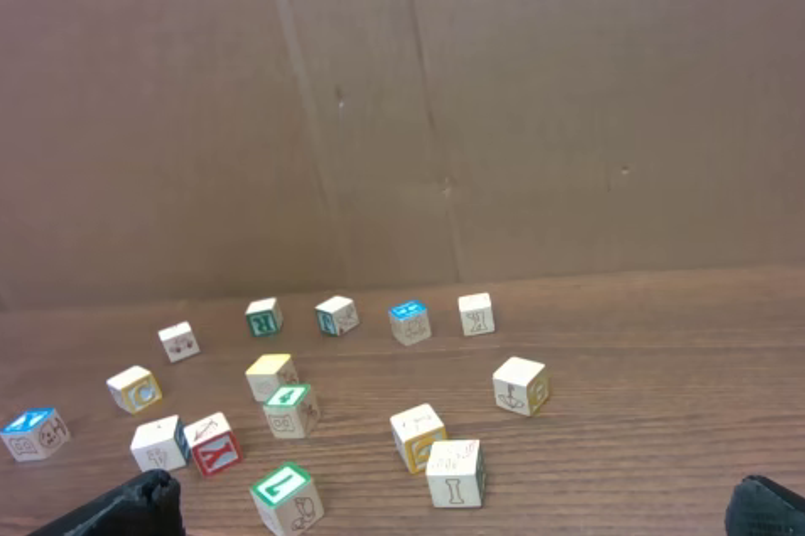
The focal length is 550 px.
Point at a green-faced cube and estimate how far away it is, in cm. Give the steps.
Location: (291, 410)
Edges: (264, 411), (319, 411)
Size in pixels = 319 − 264 = 55 px
Real size ≈ 4.2 cm
Depth = focal length × real size / size in pixels = 550 × 4.2 / 55 = 42.0 cm
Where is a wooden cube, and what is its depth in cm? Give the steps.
Location: (282, 494)
Edges: (269, 474), (308, 529)
Size in pixels = √((308 − 269)² + (529 − 474)²) = 67 px
Real size ≈ 4.2 cm
Depth = focal length × real size / size in pixels = 550 × 4.2 / 67 = 34.5 cm
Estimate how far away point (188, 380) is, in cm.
54.4
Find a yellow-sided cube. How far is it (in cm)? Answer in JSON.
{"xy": [132, 386], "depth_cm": 49.3}
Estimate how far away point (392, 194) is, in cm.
63.4
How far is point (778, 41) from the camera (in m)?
0.489
